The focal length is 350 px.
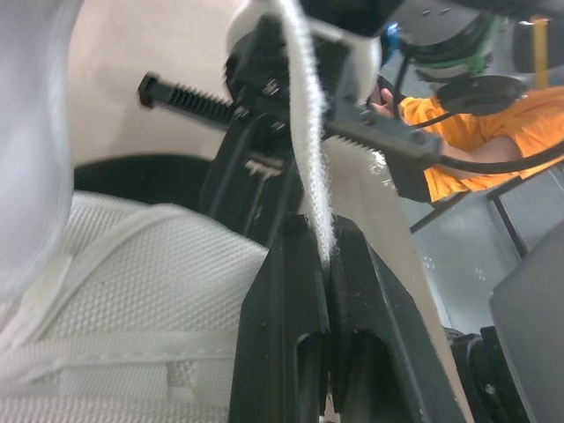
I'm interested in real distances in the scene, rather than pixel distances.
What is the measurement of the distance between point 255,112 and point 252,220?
0.124ft

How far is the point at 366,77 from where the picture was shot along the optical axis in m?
0.131

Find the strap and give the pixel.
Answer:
(303, 167)

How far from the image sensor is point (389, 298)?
0.205ft

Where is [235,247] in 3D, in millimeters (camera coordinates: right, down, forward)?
(-13, 10, 96)

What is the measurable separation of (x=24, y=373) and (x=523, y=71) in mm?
294

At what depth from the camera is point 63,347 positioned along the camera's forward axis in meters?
0.074

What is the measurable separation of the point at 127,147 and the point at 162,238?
13.3 centimetres

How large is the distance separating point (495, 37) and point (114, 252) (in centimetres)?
24.6

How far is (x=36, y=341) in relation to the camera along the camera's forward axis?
0.072m

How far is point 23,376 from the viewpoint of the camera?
6.8 cm

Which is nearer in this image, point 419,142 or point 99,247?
point 99,247

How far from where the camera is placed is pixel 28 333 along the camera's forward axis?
0.072m

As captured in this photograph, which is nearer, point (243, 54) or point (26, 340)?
point (26, 340)

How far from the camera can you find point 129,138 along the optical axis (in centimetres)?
20.5

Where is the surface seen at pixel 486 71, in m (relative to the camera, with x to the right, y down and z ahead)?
(0.139, -0.094, 0.236)

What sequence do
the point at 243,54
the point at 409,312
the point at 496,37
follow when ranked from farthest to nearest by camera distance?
1. the point at 496,37
2. the point at 243,54
3. the point at 409,312

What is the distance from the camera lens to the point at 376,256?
70mm
